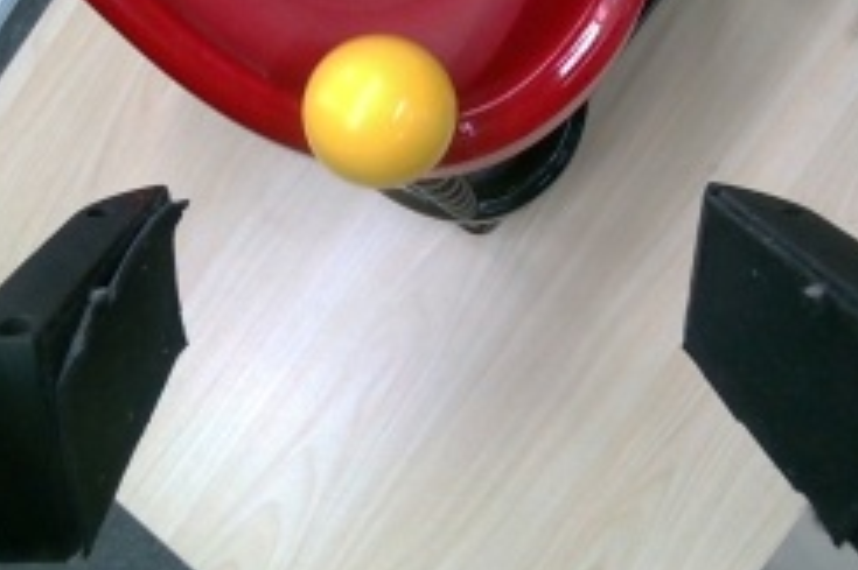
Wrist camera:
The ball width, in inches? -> 1.2
